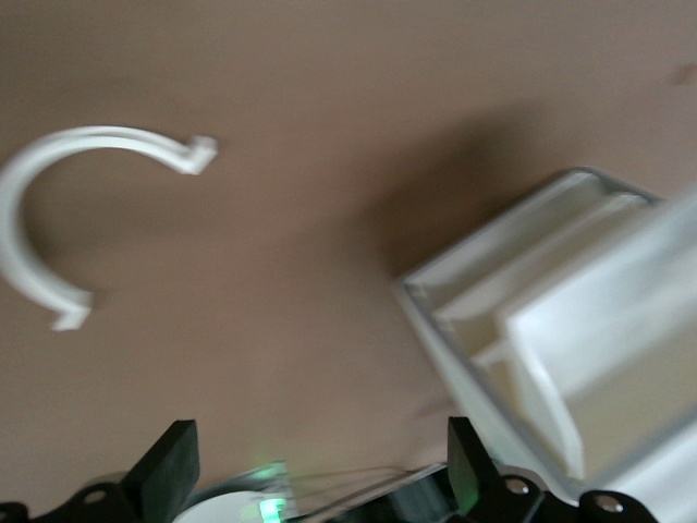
In the tool frame, the whole white curved clip located at [25, 271] is offset from the fingertips by 23.7 cm to the left, 4.4 cm up and 15.6 cm forward.
